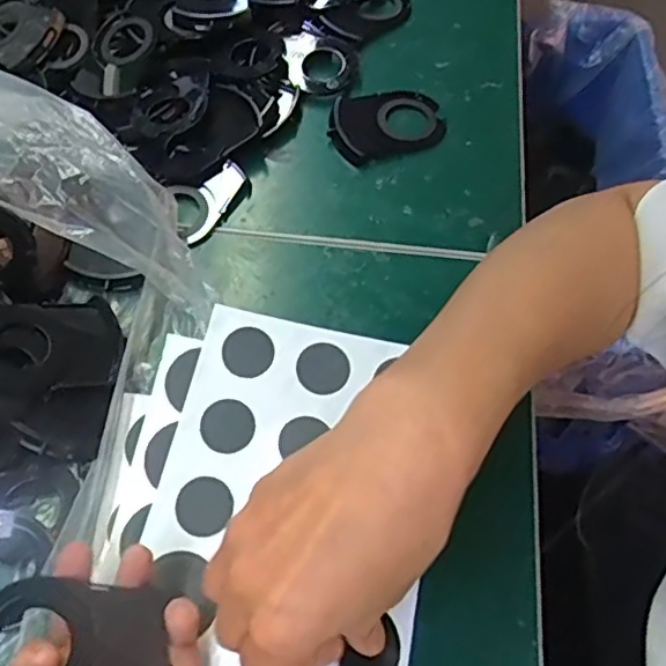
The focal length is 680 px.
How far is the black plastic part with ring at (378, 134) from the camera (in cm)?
48.2
